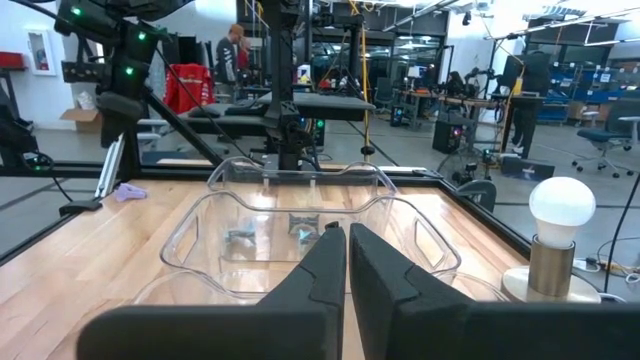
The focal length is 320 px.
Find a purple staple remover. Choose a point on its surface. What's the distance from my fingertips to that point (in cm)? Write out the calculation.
Where the fingertips would meet: at (350, 237), depth ≈ 10.9 cm
Purple staple remover: at (127, 191), depth ≈ 63.6 cm
Ahead = object depth − fingertip depth = 63.6 − 10.9 = 52.7 cm
Right of the fingertips ≈ -38.8 cm
Down from the fingertips ≈ 0.0 cm
Total distance = √(ahead² + right² + down²) = √(52.7² + (-38.8)² + 0.0²) = 65.4 cm
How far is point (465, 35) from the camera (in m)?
4.423
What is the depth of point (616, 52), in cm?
430.7
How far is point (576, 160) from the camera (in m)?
3.590
